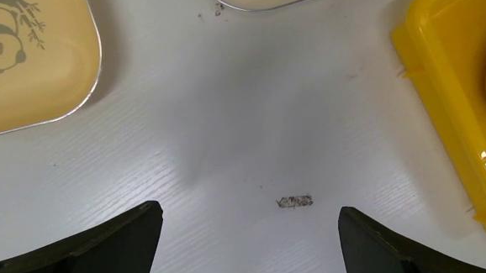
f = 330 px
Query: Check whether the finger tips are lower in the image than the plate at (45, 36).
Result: Yes.
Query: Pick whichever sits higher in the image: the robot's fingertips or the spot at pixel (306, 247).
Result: The robot's fingertips.
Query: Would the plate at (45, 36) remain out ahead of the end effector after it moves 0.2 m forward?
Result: No.
